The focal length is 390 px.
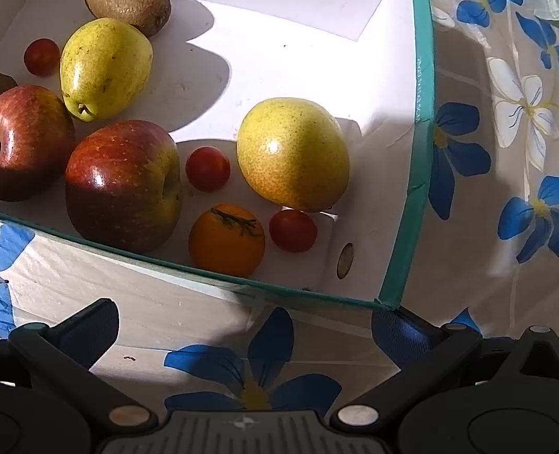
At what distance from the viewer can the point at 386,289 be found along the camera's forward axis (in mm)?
136

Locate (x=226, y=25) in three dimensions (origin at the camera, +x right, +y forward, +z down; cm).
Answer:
(-3.7, 25.8, -14.9)

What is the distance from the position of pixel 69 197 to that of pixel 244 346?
13.0cm

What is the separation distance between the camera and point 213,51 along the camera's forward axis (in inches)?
9.95

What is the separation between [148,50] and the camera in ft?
0.67

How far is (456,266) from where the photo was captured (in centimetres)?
25.6

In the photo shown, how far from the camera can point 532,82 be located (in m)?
0.31

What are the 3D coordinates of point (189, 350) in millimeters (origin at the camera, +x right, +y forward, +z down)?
(-52, 218, 74)

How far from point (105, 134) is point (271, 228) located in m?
0.11

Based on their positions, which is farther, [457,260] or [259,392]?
[457,260]

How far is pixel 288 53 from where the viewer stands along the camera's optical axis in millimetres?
263

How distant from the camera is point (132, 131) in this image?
17.0 centimetres

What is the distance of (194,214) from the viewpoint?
0.741ft

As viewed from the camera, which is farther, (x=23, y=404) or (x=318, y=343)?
(x=318, y=343)

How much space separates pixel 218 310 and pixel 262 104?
0.12 meters

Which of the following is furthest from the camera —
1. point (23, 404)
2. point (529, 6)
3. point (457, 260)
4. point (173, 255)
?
point (529, 6)

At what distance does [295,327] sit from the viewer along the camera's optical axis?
231 mm

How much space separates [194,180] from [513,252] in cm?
24.3

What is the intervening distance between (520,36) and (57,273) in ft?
1.55

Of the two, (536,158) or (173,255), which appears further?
(536,158)

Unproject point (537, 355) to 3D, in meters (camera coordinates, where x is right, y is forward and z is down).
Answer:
(0.065, 0.078, 0.032)

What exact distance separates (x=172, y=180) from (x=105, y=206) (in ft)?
0.12

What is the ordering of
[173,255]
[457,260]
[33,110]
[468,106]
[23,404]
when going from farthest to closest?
[468,106] > [457,260] > [173,255] > [33,110] > [23,404]
